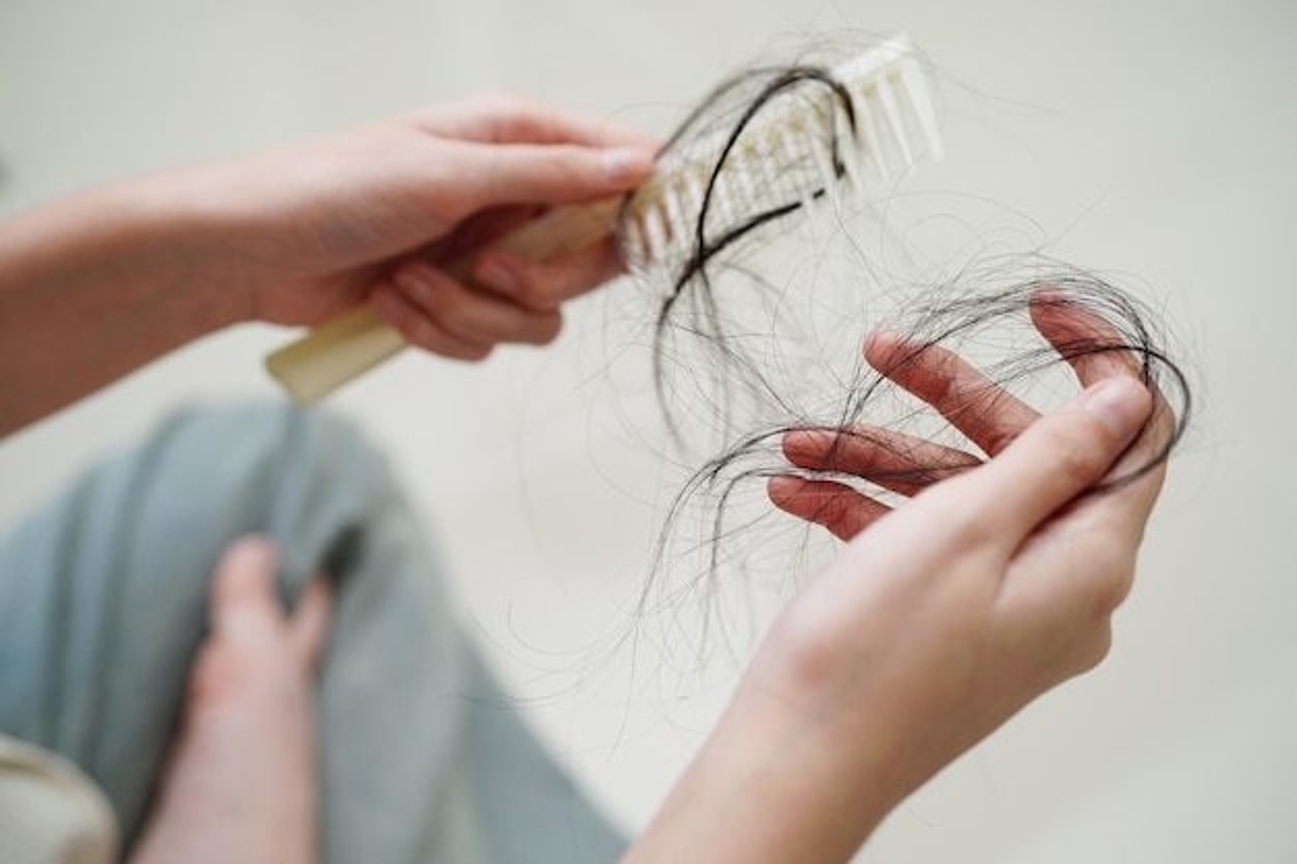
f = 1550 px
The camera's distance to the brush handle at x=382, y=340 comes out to 48cm.
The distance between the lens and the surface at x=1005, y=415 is 36cm.
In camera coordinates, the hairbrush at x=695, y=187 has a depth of 43cm.
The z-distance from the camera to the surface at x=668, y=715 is 46cm.
